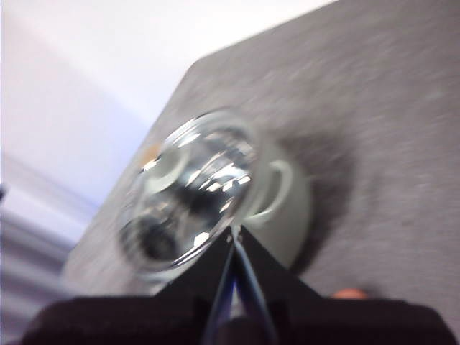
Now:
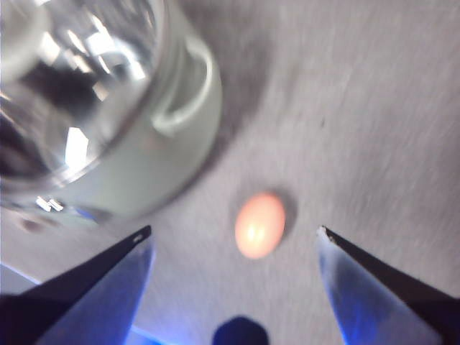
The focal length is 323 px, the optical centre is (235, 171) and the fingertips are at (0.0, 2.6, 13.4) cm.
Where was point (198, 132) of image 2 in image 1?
[287, 228]
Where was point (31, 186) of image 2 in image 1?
[168, 263]
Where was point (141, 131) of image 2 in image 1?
[239, 222]
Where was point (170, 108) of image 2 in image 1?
[261, 207]
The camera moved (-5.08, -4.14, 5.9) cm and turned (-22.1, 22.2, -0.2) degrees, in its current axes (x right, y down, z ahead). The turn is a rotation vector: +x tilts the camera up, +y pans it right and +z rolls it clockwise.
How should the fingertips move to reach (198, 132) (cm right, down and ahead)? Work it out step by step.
Same point in image 1: (287, 228)
Lens distortion: small
With the camera's turn undone = (287, 228) rotated by (22.1, -22.2, 0.2) degrees = (158, 100)
Disparity in x = 158 - 198 = -40 px
Pixels from centre = 158 - 235 = -77 px
Depth = (focal length * move right - pixels from centre * move ahead) / disparity = (323 * (-5.08) - (-77) * 5.9) / (-40) = (-1640.84 - (-454.3)) / (-40) = -1186.54 / (-40) = 29.7 cm
Right of the camera = (x - centre x) * depth / focal length = (198 - 235) * 29.7 / 323 = -3.4 cm
Down from the camera = (y - centre y) * depth / focal length = (132 - 171) * 29.7 / 323 = -3.6 cm
From the fingertips = (right, down, depth) - fingertips = (-3.4, -3.6, 29.7) - (0.0, 2.6, 13.4) = (-3.4, -6.2, 16.3) cm
Is that point where the fingertips would close? no
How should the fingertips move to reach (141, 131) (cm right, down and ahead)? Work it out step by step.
Same point in image 1: (239, 222)
Lens distortion: small
With the camera's turn undone = (239, 222) rotated by (22.1, -22.2, 0.2) degrees = (105, 93)
Disparity in y = 93 - 131 = -38 px
Pixels from centre = 93 - 171 = -78 px
Depth = (focal length * move down - pixels from centre * move ahead) / disparity = (323 * (-4.14) - (-78) * 5.9) / (-38) = (-1337.22 - (-460.2)) / (-38) = -877.02 / (-38) = 23.1 cm
Right of the camera = (x - centre x) * depth / focal length = (141 - 235) * 23.1 / 323 = -6.7 cm
Down from the camera = (y - centre y) * depth / focal length = (131 - 171) * 23.1 / 323 = -2.9 cm
From the fingertips = (right, down, depth) - fingertips = (-6.7, -2.9, 23.1) - (0.0, 2.6, 13.4) = (-6.7, -5.5, 9.7) cm
Is that point where the fingertips would close? no
